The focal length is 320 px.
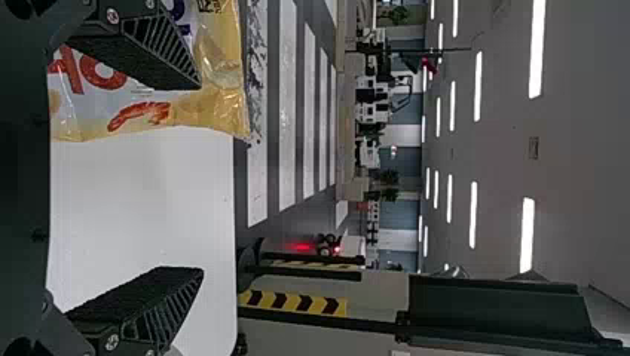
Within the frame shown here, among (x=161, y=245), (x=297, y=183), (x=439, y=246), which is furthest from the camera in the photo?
(x=439, y=246)

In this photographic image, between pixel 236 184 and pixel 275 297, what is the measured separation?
87.5cm

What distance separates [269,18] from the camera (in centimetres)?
283.6

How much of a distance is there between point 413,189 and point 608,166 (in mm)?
11450

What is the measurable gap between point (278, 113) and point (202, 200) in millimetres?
2674

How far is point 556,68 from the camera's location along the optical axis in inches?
127.12

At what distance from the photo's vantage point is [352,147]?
302.22 inches

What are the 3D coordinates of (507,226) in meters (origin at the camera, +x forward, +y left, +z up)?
(4.404, -2.572, -0.683)

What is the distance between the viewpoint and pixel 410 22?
1235.6 centimetres

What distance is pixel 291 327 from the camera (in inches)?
92.01

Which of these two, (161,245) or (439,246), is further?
(439,246)

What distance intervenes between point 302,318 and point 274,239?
5.519 ft

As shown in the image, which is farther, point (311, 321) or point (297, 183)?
point (297, 183)

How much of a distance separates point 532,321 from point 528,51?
369.3cm

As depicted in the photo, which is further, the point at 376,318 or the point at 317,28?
the point at 317,28

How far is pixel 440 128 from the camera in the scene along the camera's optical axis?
992.5cm

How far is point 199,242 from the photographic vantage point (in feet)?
1.766

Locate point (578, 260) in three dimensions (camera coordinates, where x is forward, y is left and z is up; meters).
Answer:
(2.767, -2.239, -0.727)

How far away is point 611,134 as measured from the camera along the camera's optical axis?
241.2 cm

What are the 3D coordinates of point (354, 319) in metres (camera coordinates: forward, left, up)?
(1.455, -0.155, -0.649)

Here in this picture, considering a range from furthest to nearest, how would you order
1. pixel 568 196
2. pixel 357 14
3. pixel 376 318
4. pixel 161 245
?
pixel 357 14
pixel 568 196
pixel 376 318
pixel 161 245

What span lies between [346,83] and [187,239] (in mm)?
7150

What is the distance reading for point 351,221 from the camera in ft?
32.575
